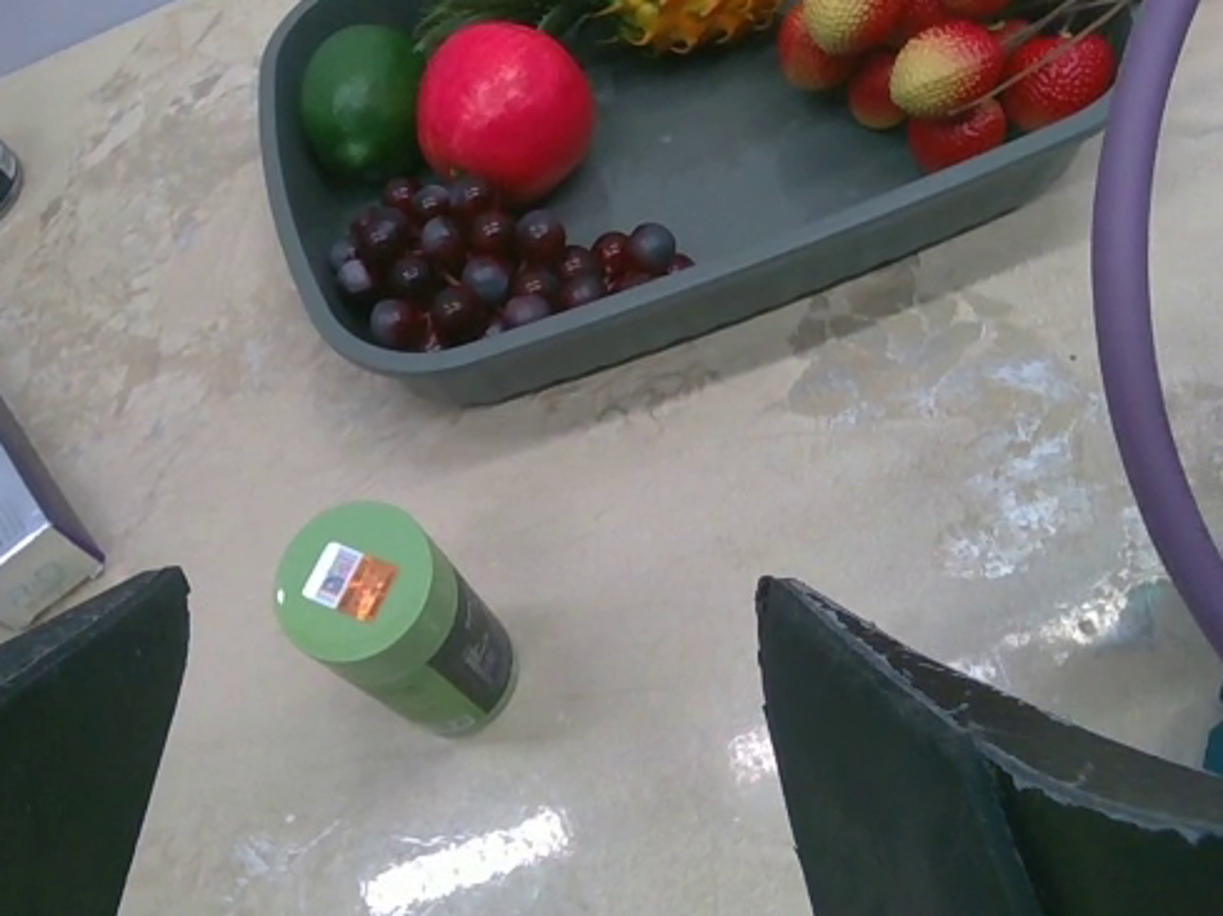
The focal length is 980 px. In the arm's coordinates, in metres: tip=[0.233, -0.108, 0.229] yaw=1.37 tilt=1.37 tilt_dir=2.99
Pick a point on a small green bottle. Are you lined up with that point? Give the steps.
Small green bottle: pixel (371, 599)
Going straight down, the gripper lands at: (654, 812)
Error right in the picture ≈ -0.063 m
Error up in the picture ≈ 0.044 m
Picture right, in the arm's axes = (cos(yaw), sin(yaw)) = (cos(1.37), sin(1.37)) = (0.199, 0.980)
Picture up, in the arm's axes = (-sin(yaw), cos(yaw)) = (-0.980, 0.199)
Move = error right * picture right + error up * picture up = -0.063 * (0.199, 0.980) + 0.044 * (-0.980, 0.199) = (-0.056, -0.053) m
Goal = tip + move = (0.233, -0.108) + (-0.056, -0.053) = (0.177, -0.161) m
Length of the move = sqrt((-0.056)^2 + (-0.053)^2) = 0.077 m
Lined up (within 0.02 m)? 0.077 >= 0.02, so no
